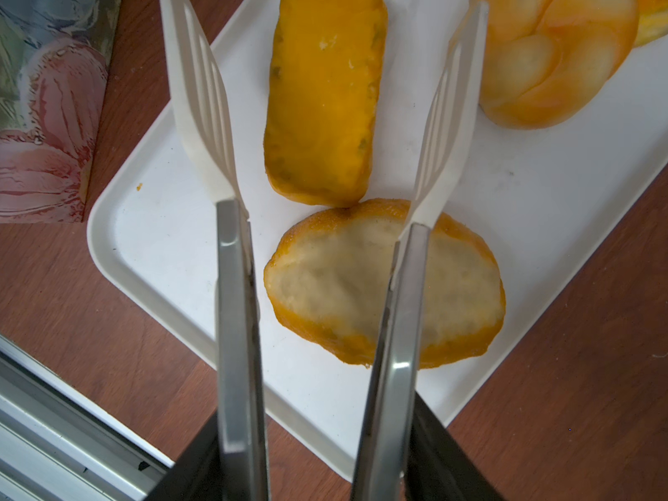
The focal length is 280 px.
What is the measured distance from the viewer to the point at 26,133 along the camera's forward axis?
131 mm

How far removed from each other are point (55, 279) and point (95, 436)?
0.368ft

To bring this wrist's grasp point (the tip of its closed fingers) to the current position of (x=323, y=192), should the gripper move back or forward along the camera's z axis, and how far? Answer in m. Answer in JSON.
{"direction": "forward", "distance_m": 0.050}

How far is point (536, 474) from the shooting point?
8.63 inches

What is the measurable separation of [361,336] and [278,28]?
0.494ft

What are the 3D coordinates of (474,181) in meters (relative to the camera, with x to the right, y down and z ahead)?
(0.094, -0.044, 0.194)

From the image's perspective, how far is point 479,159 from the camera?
0.631 ft

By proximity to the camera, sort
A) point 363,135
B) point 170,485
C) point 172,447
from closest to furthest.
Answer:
point 170,485, point 363,135, point 172,447

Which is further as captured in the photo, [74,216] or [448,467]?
[74,216]

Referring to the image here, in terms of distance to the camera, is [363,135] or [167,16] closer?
[167,16]

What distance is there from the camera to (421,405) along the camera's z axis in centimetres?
8.9

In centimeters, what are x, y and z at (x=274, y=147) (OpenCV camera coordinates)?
(-3.1, -4.9, 14.2)

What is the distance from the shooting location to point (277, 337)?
196 millimetres

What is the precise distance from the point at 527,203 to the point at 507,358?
0.104 m

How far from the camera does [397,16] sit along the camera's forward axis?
0.591ft

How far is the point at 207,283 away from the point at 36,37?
142mm

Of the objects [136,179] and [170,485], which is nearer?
[170,485]

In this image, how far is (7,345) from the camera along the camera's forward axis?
18.9 cm

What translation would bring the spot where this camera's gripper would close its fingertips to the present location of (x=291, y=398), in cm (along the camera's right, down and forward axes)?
(-2.8, 4.9, 10.5)

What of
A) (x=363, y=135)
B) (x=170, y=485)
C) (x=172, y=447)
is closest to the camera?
(x=170, y=485)

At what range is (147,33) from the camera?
174 millimetres

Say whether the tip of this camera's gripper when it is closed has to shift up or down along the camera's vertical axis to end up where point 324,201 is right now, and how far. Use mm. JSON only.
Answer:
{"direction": "up", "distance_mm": 74}

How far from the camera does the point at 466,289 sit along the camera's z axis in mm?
143

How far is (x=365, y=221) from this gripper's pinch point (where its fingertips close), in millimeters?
81

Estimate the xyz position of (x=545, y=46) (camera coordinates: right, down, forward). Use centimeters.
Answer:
(11.3, -10.2, 15.3)

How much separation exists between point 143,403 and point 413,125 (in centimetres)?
25.9

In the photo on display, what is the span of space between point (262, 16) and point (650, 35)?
0.236 meters
